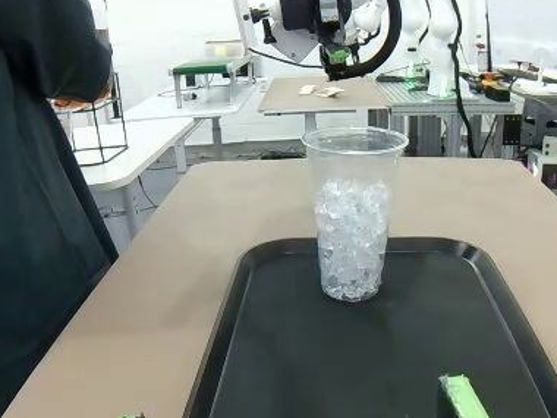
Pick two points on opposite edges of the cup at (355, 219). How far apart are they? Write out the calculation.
Physical span ≈ 15.9 cm
Edge pixels: (355, 128), (355, 301)
Span in pixels = 301 − 128 = 173 px
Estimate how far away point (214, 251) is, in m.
0.608
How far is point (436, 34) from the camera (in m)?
2.137
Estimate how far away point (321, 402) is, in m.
0.369
